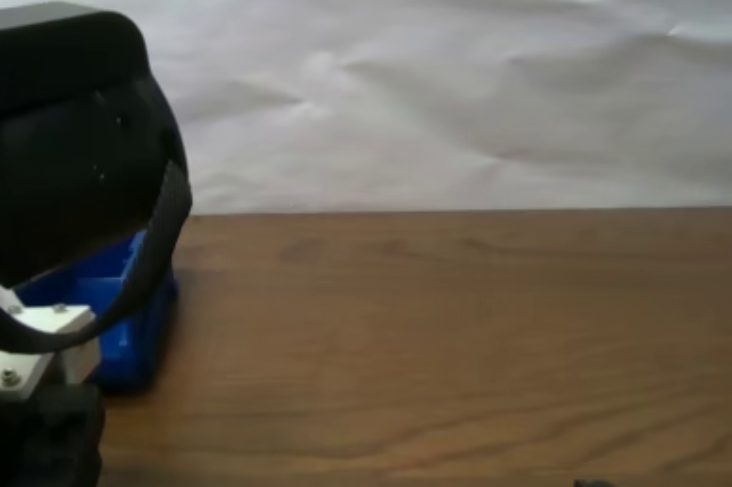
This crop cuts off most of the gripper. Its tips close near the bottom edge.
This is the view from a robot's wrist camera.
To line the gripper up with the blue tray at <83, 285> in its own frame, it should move 16.1 cm to the left and 14.8 cm down.
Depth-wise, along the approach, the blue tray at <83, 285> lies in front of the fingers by 34.7 cm.
